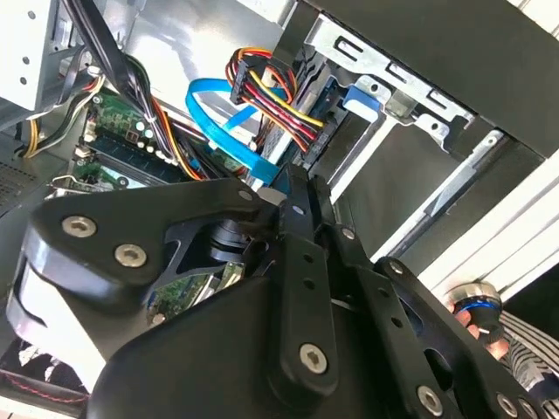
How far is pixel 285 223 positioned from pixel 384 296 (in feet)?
0.120

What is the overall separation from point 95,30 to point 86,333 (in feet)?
0.572

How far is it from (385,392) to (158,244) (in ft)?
0.195

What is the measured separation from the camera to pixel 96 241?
7.2 centimetres

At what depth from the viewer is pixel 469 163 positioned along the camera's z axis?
0.540 feet

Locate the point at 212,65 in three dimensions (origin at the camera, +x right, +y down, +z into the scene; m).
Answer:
(-0.058, -0.125, 0.304)

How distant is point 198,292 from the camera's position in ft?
1.126

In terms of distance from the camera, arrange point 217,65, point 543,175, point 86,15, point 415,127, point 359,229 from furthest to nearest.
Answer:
point 543,175, point 217,65, point 359,229, point 415,127, point 86,15

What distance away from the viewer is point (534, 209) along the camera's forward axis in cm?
37.0

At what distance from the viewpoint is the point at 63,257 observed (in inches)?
2.59

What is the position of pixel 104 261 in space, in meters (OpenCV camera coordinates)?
(-0.035, 0.011, 0.069)

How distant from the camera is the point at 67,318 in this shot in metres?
0.067

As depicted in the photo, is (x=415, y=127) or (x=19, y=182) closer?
(x=415, y=127)

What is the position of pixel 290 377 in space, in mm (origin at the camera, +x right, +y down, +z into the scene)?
(2, 30, 61)

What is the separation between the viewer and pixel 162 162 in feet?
1.076

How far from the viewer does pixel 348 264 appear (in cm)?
11.3

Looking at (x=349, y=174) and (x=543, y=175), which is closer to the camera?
(x=349, y=174)

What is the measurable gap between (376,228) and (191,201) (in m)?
0.184

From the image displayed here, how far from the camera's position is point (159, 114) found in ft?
0.849

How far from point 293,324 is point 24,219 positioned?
1.111ft

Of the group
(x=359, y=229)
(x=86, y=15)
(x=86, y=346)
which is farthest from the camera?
(x=359, y=229)

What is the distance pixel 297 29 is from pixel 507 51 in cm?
8.2

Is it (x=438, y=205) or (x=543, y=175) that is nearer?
(x=438, y=205)
